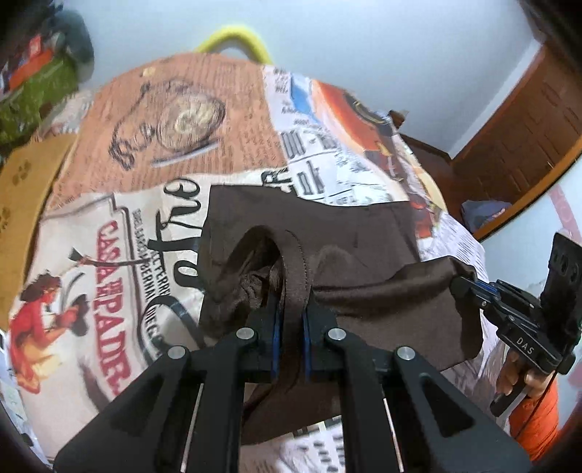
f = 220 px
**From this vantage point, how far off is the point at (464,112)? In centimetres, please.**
129 cm

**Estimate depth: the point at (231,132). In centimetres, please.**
33 cm

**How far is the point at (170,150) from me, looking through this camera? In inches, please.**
12 in

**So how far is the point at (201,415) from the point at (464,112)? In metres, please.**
2.25 m

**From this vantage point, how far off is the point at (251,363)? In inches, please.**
3 in

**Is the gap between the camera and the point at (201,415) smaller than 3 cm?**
no

